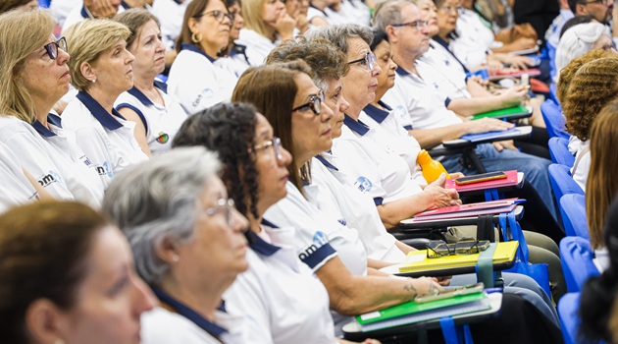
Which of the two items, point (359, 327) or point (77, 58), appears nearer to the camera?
point (359, 327)

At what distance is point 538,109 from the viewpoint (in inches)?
495

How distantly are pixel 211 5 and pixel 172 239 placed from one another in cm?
701

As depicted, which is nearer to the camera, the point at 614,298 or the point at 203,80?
the point at 614,298

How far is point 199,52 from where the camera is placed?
389 inches

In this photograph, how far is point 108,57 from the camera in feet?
22.6

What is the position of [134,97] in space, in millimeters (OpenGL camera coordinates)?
(-830, 353, -7853)

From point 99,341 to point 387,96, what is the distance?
7.27 metres

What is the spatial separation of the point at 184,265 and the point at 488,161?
6700 mm

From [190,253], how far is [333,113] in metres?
2.31

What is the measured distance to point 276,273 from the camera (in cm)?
417

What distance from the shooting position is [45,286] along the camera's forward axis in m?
2.44

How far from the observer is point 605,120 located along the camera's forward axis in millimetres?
4781

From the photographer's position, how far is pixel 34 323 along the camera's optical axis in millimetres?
2430

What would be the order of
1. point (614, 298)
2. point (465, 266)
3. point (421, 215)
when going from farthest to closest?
point (421, 215), point (465, 266), point (614, 298)

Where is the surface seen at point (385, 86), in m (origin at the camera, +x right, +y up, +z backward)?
(0.39, 0.44, -8.38)

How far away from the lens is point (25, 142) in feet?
18.1

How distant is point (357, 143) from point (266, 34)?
16.6 feet

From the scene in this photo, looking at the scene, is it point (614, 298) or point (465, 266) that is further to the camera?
point (465, 266)

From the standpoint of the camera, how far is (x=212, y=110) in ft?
13.8

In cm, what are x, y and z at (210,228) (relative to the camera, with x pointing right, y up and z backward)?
(-19, -11, -324)

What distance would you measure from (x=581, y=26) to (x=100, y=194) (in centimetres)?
552

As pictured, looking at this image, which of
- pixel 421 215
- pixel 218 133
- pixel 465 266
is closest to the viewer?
pixel 218 133
